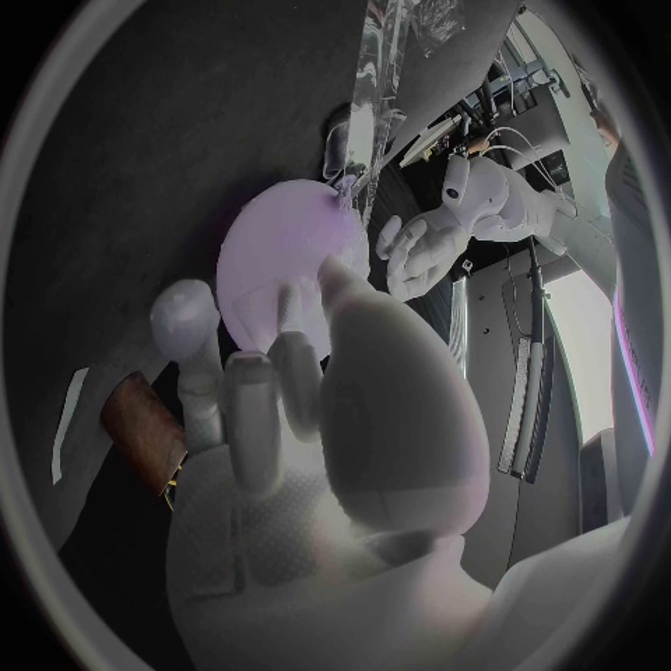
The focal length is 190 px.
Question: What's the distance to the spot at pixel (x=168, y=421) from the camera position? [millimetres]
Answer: Approximately 170 mm

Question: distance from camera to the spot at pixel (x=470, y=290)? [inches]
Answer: Approximately 87.6 in

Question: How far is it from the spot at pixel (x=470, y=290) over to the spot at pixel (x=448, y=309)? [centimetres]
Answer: Approximately 53.3 cm

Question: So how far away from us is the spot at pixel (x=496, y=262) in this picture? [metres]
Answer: Approximately 2.020 m

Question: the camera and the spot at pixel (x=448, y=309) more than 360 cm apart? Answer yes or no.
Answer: No

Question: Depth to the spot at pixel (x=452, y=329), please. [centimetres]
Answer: Approximately 210.0 cm

